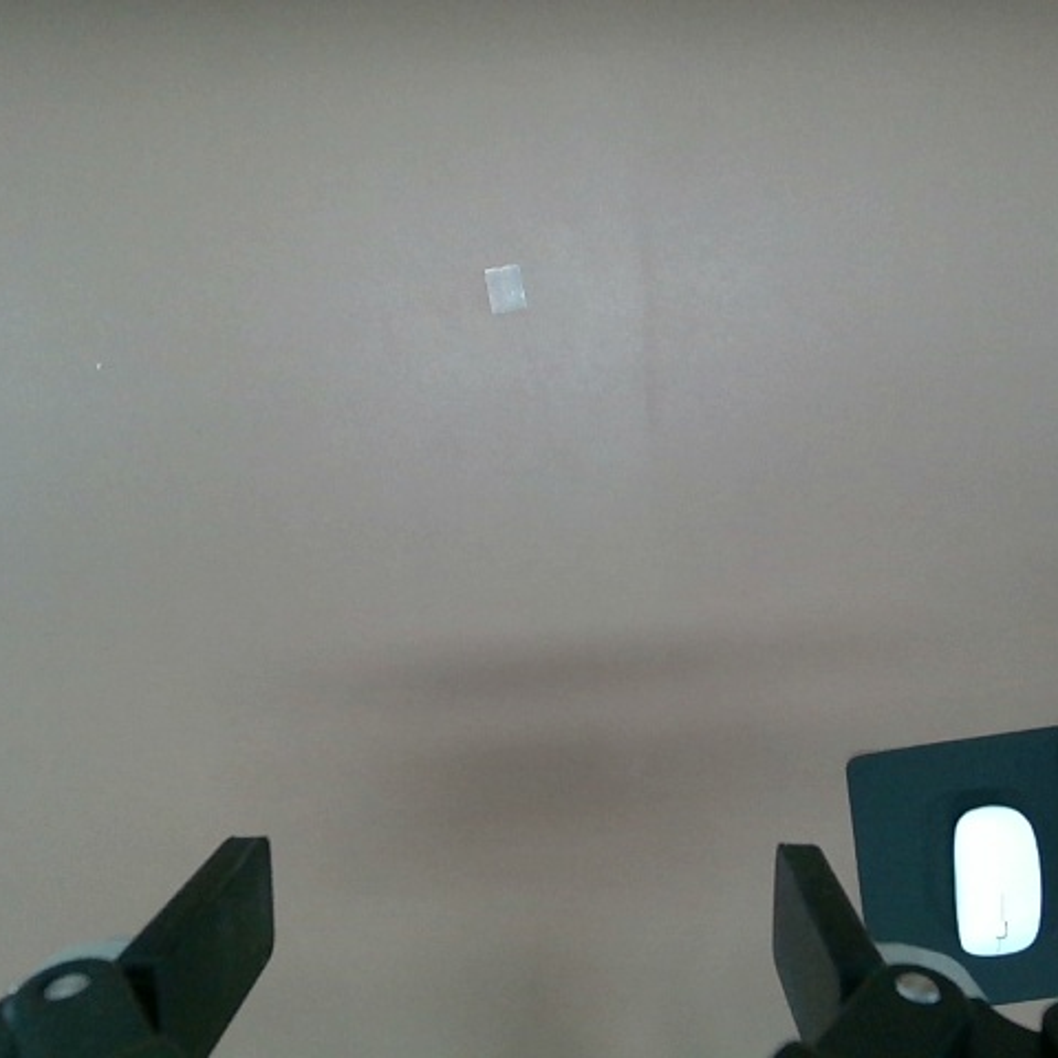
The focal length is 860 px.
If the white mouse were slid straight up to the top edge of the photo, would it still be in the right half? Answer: yes
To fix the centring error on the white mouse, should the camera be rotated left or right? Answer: right
